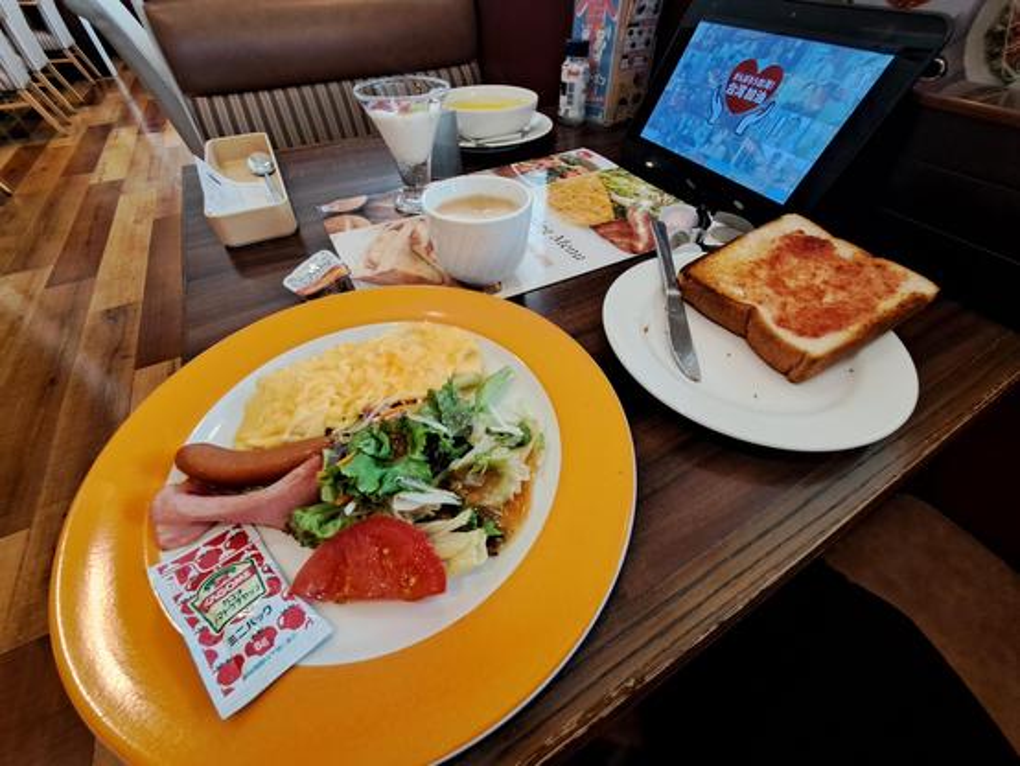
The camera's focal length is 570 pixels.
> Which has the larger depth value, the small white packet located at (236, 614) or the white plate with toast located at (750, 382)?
The white plate with toast is deeper.
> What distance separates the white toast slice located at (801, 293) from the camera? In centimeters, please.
34cm, roughly.
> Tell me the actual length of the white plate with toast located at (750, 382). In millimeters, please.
I'd say 162mm.
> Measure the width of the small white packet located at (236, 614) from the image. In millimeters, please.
46mm, roughly.
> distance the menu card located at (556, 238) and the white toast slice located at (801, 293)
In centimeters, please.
Close to 17cm.
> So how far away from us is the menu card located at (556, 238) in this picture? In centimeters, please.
Roughly 42cm from the viewpoint.
